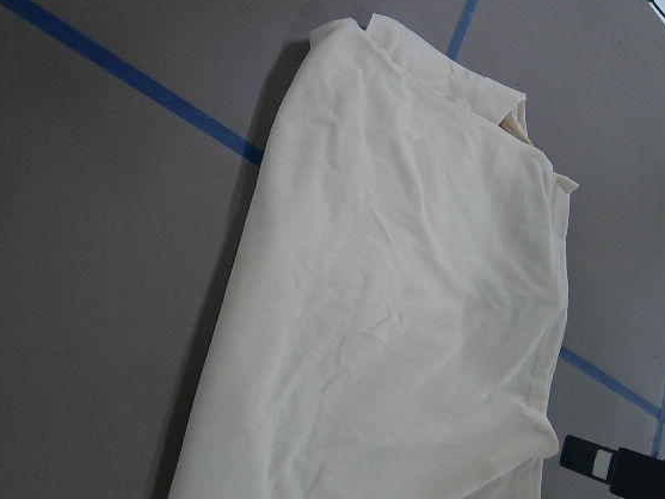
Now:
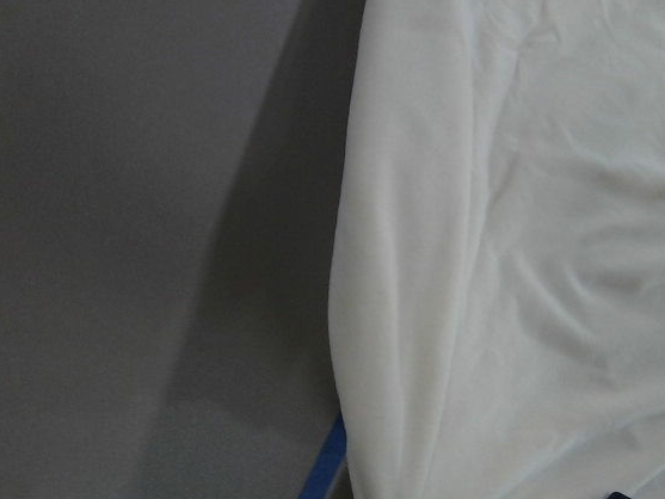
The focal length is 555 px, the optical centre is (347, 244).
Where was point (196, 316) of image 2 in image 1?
out of view
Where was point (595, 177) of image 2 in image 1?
[382, 454]
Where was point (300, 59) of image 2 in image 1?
[171, 443]
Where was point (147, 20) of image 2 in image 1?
[67, 452]
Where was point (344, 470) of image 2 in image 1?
out of view
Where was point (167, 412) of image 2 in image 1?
out of view
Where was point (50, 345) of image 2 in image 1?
out of view
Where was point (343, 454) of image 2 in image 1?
out of view
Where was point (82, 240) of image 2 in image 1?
out of view
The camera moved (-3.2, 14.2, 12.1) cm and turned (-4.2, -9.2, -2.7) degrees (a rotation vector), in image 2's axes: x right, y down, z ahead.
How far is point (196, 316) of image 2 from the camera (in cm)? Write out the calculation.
Match in image 1: out of view, so can't triangulate
Depth ~ 17.8 cm
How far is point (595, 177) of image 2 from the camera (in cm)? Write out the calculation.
Match in image 1: (382, 454)
Lens distortion: small
Without the rotation = (382, 454) rotated by (4.2, 9.2, 2.7) degrees = (462, 416)
Parallax in y = 416 - 177 = 239 px
Pixels from centre = 416 - 244 = 172 px
Depth = (focal length * move down - pixels from centre * move ahead) / parallax = (555 * 14.2 - 172 * 12.1) / 239 = (7881 - 2081.2) / 239 = 5799.8 / 239 = 24.3 cm
